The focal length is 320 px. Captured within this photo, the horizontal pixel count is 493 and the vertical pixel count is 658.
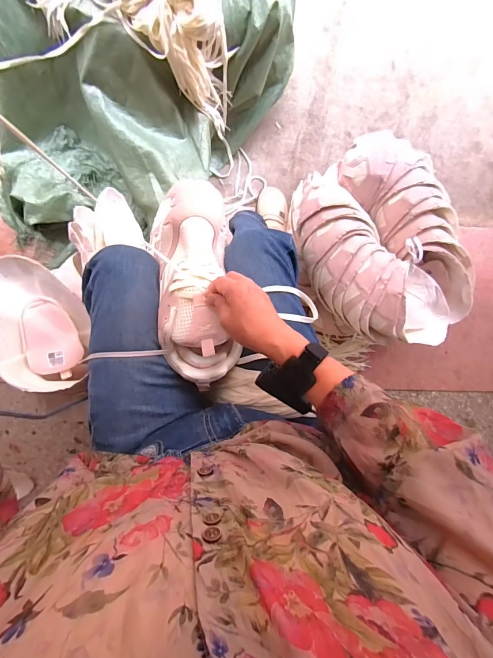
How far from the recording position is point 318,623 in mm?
153

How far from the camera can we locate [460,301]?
0.779m

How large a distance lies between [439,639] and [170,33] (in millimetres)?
870

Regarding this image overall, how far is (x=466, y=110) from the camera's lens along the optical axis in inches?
40.39

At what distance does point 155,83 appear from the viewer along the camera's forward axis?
0.691 metres

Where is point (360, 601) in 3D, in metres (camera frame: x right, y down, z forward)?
(0.058, 0.139, 0.158)

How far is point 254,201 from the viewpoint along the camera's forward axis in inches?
35.86

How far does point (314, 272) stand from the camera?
0.712m

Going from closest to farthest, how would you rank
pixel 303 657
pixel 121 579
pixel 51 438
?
pixel 303 657 → pixel 121 579 → pixel 51 438

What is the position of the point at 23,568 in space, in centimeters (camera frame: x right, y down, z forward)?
(-13.2, 14.3, 19.3)

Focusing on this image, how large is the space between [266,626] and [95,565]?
0.098 meters

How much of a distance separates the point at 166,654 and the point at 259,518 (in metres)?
0.082

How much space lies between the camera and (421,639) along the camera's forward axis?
143 millimetres

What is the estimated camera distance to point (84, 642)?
14.8 cm

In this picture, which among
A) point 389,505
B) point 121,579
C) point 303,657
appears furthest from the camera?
point 389,505

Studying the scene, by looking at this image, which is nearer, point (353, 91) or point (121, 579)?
point (121, 579)

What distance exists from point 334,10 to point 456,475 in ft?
4.223

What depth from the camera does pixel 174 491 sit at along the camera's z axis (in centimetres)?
25.7

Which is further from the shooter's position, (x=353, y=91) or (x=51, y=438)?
(x=353, y=91)

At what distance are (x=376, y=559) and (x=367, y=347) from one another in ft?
2.713

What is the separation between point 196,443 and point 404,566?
0.735 ft

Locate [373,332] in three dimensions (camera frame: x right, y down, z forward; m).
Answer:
(0.288, 0.008, 0.718)
